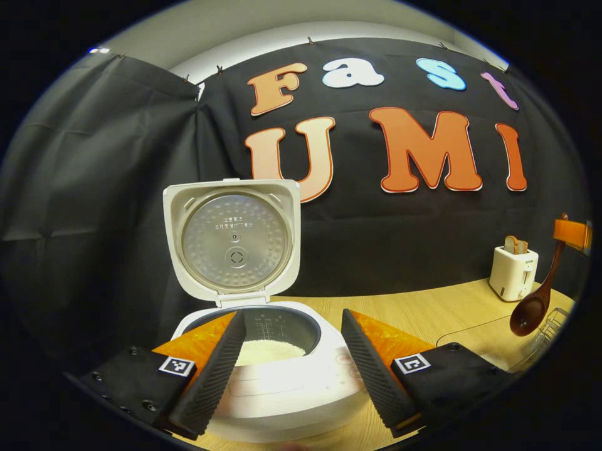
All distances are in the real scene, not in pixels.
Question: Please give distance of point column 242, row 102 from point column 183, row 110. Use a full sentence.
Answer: The vector from point column 242, row 102 to point column 183, row 110 has a length of 36.2 centimeters.

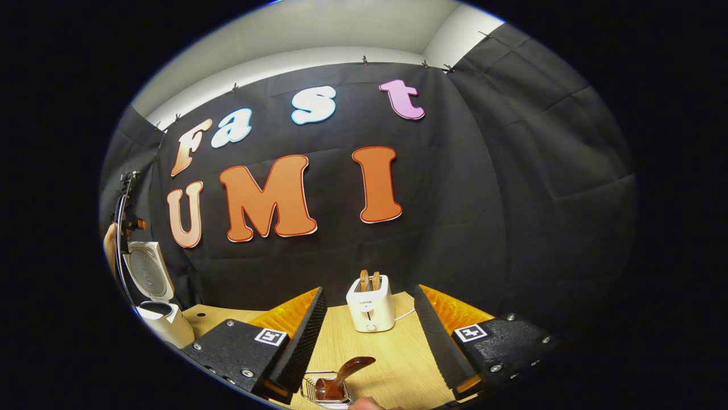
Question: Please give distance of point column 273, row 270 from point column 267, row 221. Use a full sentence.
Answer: The vector from point column 273, row 270 to point column 267, row 221 has a length of 21.0 centimeters.

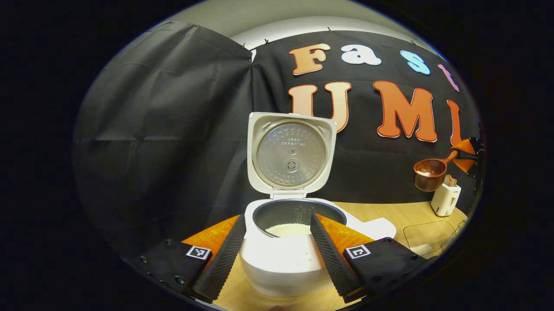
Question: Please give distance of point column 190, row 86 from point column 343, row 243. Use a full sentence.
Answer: The vector from point column 190, row 86 to point column 343, row 243 has a length of 80.4 centimeters.

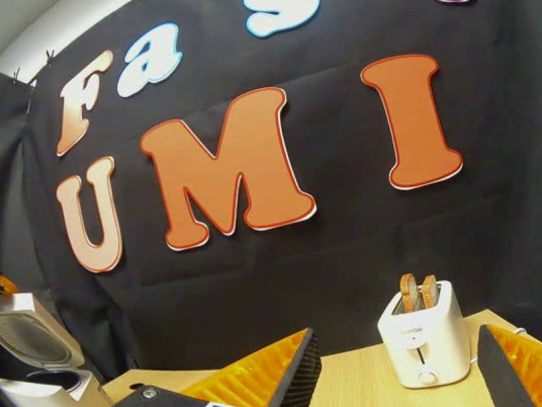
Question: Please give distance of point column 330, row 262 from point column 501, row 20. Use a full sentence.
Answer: The vector from point column 330, row 262 to point column 501, row 20 has a length of 77.7 centimeters.

